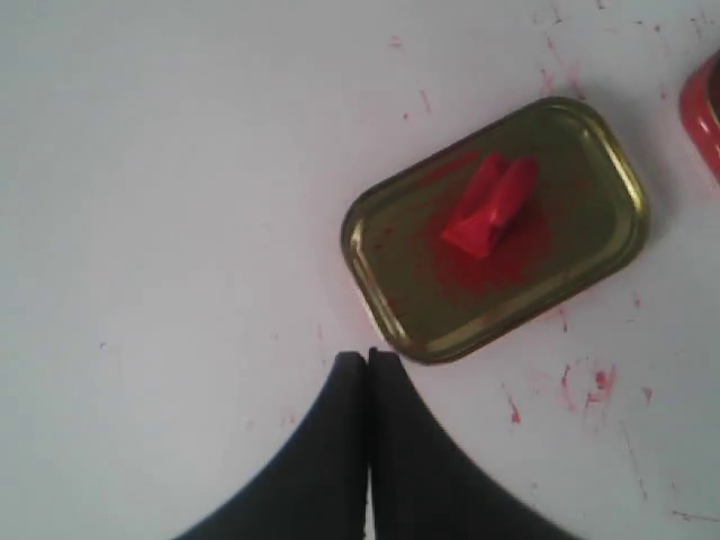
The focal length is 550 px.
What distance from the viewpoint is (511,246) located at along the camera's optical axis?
258 mm

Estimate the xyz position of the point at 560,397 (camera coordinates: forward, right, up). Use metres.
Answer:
(0.253, 0.092, -0.069)

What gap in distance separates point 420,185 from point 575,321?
95 mm

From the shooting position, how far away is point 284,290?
25.9 centimetres

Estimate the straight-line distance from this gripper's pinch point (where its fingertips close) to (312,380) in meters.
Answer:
0.140

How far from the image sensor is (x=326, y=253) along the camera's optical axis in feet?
0.854

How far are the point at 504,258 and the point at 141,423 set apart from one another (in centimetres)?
18.1

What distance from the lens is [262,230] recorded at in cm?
26.1

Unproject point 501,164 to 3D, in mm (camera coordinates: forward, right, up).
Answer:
(247, 64, 36)

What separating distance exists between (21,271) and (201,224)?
8.5 cm

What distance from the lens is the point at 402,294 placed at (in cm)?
25.5

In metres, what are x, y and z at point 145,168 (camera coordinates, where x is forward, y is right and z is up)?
(0.265, -0.101, 0.037)

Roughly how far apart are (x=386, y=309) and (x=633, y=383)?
0.383 ft

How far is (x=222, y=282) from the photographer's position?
0.259 metres

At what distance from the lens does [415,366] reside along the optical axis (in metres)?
0.254

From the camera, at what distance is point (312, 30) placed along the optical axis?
273mm

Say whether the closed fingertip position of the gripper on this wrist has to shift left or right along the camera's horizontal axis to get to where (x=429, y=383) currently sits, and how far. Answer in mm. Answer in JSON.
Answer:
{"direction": "right", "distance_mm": 31}

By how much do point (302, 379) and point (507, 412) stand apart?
0.094 metres

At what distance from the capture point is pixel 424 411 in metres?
0.091

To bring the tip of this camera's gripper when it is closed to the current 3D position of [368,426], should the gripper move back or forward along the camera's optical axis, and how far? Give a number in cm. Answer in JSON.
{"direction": "back", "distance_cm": 2.9}

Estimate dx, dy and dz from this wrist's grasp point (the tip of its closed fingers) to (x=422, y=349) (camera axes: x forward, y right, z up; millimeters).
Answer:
(132, 28, -16)

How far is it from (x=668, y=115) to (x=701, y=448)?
0.505ft
